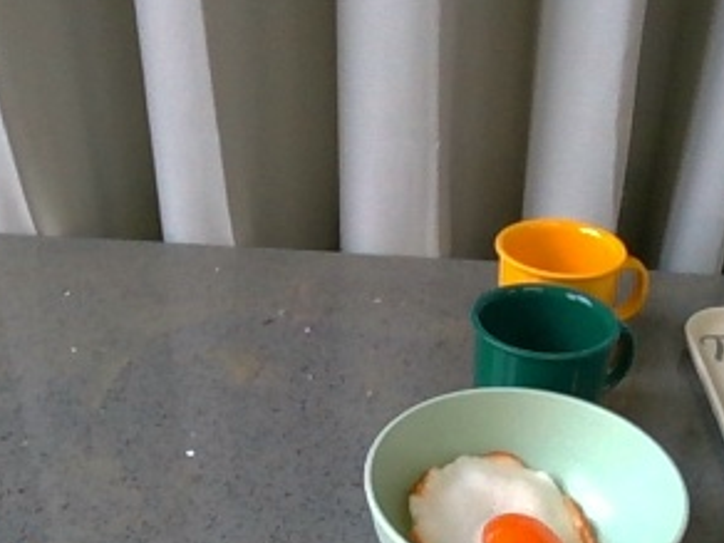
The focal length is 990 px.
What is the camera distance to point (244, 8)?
64.0 cm

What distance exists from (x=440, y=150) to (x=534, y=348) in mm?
180

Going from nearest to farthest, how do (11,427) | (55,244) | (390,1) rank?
(11,427)
(390,1)
(55,244)

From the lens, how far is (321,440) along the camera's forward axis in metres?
0.509

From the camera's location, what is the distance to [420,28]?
24.12 inches

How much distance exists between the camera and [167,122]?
672mm

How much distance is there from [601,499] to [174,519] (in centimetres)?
19.5

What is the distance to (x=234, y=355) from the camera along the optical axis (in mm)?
587

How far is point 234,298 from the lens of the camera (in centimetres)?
65.3

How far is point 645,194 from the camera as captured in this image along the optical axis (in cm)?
71.5

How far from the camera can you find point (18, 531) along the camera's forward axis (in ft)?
1.451

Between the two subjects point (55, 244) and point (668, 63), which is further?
point (55, 244)

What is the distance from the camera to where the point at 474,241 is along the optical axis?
72.1 cm

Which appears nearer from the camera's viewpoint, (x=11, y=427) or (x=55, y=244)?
(x=11, y=427)

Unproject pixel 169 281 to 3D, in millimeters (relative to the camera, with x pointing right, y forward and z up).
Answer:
(-130, 675, -8)

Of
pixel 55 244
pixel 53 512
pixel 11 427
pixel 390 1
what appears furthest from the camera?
pixel 55 244

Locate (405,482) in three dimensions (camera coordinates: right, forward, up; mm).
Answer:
(19, 424, -92)

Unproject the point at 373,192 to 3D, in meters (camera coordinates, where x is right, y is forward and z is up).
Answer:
(0.007, 0.686, 0.053)

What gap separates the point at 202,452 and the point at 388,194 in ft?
0.835

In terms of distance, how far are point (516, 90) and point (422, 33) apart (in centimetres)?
9.1

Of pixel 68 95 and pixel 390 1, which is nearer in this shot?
pixel 390 1

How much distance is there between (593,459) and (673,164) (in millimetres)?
317

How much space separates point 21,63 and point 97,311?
0.169m
